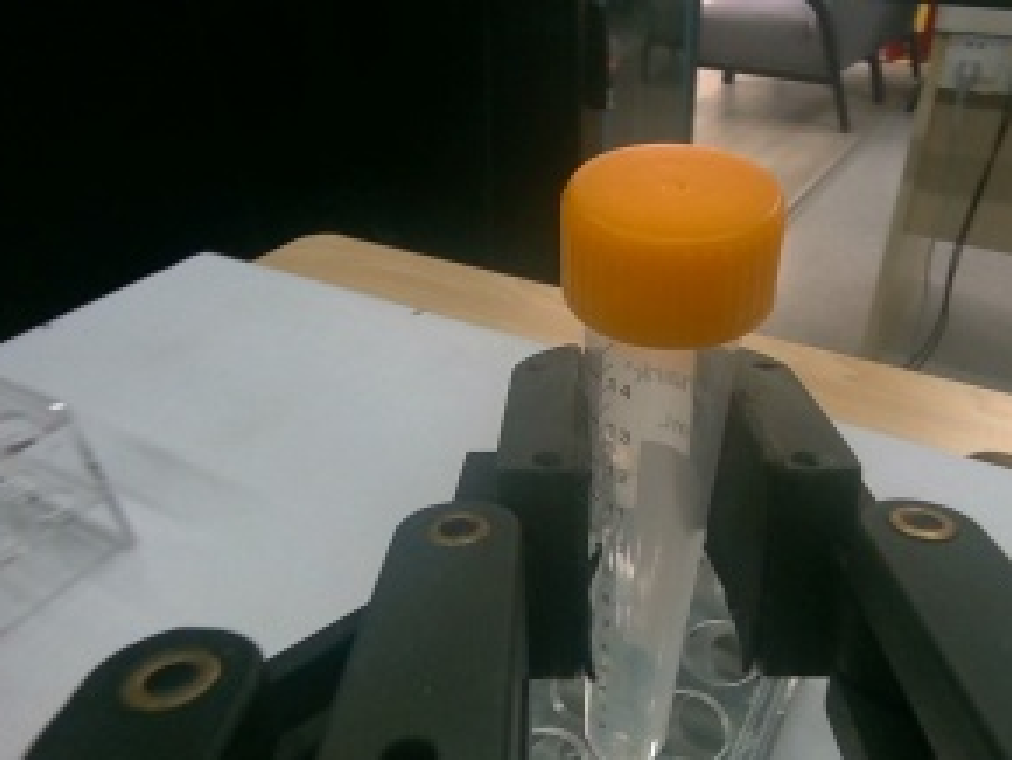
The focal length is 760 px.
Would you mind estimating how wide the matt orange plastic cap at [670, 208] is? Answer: about 1.9 centimetres
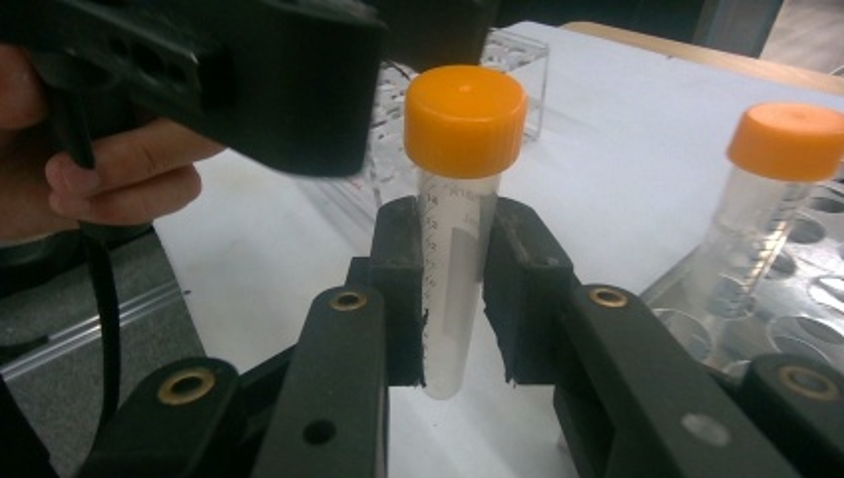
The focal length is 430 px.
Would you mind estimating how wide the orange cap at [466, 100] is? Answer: about 1.7 centimetres
